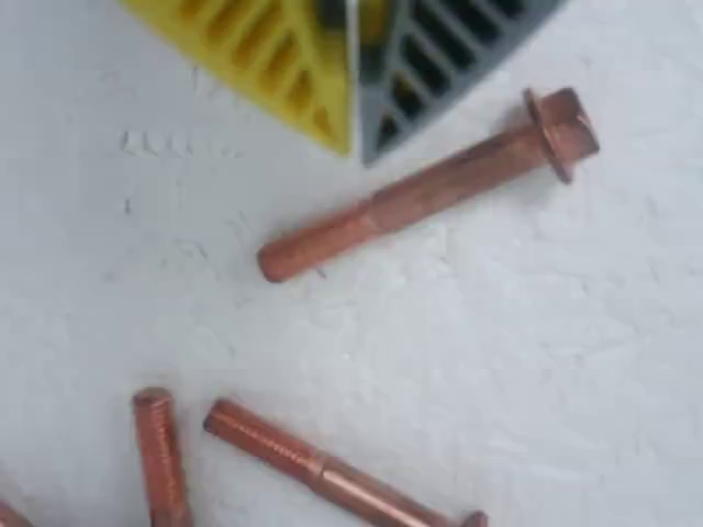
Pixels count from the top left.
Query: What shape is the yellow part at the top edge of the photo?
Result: It is roughly triangular, narrowing to a point, with slots cut through it.
Query: Camera distance of the point at (132, 331)? Measure in centimeters. A rough figure will do. Tell me briefly.
Result: 20 centimeters from the camera.
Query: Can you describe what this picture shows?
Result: Several copper-coloured bolts lie on a whitish surface, with the tips of a yellow and a grey slotted gripper finger at the top.
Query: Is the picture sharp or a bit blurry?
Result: It is a bit blurry, with fine details looking soft.
Query: From where this photo was taken, how far away is the point at (333, 443)? Measure in centimeters. A rough figure will do. Tell me briefly.
Result: 19 centimeters or so.
